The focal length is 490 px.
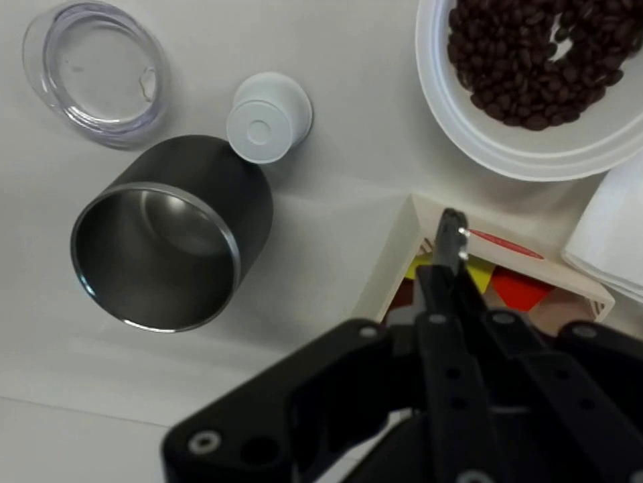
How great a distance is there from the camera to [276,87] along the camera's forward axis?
29.3cm

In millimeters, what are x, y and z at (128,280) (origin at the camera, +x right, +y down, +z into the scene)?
(-104, 21, 273)

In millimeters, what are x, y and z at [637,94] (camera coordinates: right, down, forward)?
(177, -82, 266)

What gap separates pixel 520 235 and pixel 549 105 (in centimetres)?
9.3

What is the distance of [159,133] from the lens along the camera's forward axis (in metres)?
0.33

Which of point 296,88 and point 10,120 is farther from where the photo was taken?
point 10,120

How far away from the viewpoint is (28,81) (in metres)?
0.32

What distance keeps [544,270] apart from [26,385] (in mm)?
422

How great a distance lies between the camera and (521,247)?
31.5cm

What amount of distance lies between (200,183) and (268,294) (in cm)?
15.0

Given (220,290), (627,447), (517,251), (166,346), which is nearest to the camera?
(627,447)

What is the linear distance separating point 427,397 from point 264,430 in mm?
30

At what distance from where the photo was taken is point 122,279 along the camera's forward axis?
27.0cm

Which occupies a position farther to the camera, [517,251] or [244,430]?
[517,251]

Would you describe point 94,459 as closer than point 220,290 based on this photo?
No

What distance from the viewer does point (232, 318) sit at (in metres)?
0.39

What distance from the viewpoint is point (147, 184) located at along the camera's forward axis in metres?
0.23

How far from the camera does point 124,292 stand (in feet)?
0.87

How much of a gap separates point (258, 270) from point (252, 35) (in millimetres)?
161

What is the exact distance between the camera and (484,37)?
0.28 metres

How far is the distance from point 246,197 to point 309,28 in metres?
0.11

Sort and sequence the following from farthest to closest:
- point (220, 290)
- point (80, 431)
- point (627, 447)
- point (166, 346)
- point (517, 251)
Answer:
1. point (80, 431)
2. point (166, 346)
3. point (517, 251)
4. point (220, 290)
5. point (627, 447)

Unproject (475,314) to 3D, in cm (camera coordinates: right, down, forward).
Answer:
(4.2, 2.0, 13.2)
